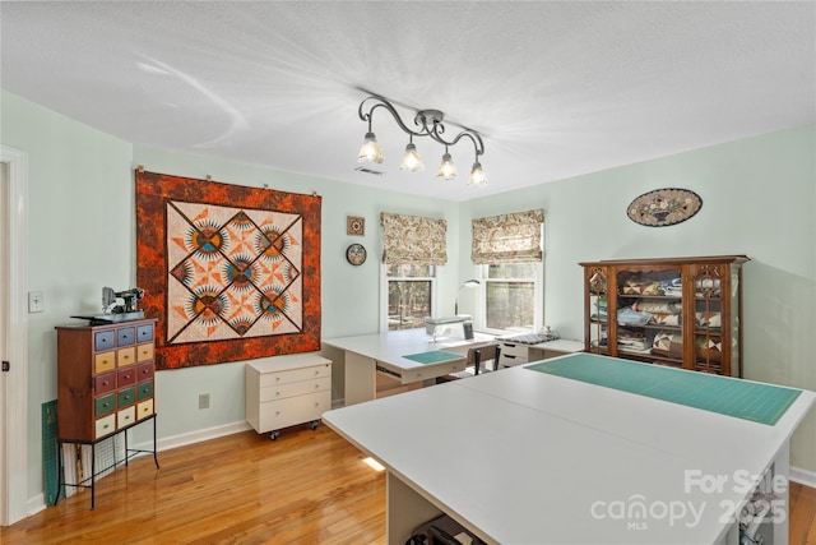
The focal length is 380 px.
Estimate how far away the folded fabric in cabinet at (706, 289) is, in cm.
260.9
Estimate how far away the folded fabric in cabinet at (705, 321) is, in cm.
260.5
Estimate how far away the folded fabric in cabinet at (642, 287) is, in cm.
296.2
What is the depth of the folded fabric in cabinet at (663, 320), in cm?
283.6
